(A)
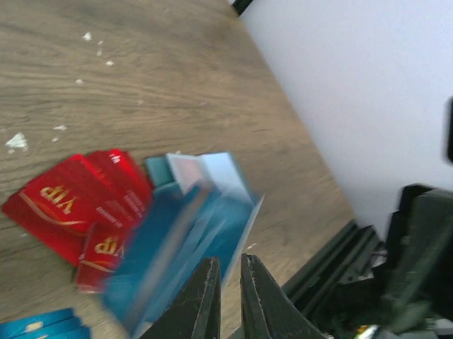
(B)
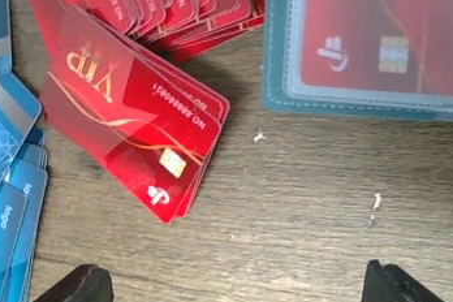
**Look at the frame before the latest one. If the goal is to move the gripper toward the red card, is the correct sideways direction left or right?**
left

